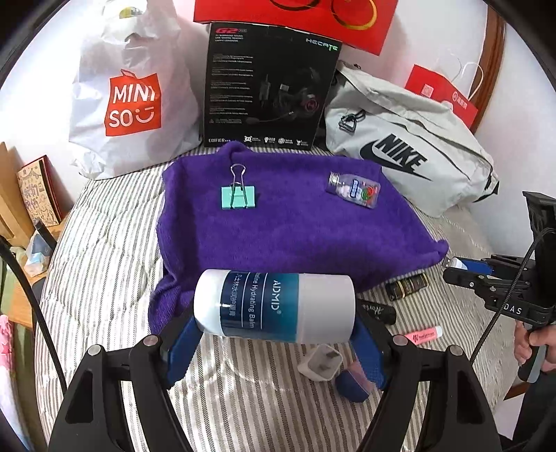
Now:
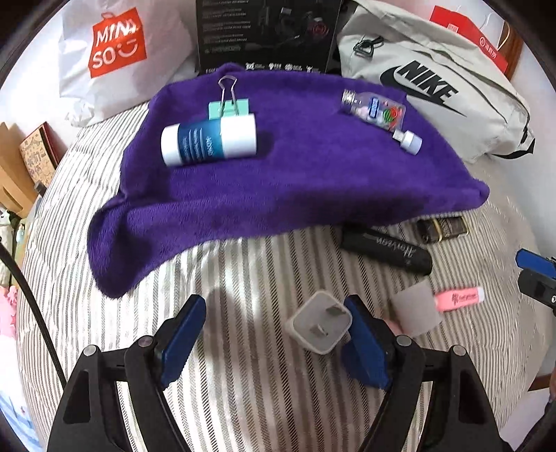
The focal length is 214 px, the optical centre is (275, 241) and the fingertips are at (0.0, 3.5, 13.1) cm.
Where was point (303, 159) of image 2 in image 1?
[299, 241]
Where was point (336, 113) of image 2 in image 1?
[323, 193]
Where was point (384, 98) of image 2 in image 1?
[363, 179]
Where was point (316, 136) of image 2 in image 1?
[308, 218]
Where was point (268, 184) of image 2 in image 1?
[275, 264]
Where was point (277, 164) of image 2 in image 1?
[280, 246]
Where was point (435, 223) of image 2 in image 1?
[400, 284]
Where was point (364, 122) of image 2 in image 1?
[346, 200]
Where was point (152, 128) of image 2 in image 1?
[176, 207]
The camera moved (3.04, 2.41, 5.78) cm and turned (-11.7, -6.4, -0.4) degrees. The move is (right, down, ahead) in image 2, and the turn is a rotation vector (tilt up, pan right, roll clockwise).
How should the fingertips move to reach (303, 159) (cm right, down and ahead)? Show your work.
Match in image 1: (299, 241)
Lens distortion: too large to triangulate
Depth: about 17.3 cm
Right of the camera: about 2.4 cm
Down from the camera: about -7.0 cm
Offset = (right, down, depth) - fingertips = (2.4, -7.0, 17.3) - (0.0, 3.5, 13.1) = (2.4, -10.5, 4.2) cm
Is that point where the fingertips would close? no
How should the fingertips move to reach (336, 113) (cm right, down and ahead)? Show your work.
Match in image 1: (323, 193)
Lens distortion: too large to triangulate
Depth: about 21.7 cm
Right of the camera: about 7.4 cm
Down from the camera: about -15.4 cm
Offset = (right, down, depth) - fingertips = (7.4, -15.4, 21.7) - (0.0, 3.5, 13.1) = (7.4, -18.9, 8.6) cm
Is that point where the fingertips would close? no
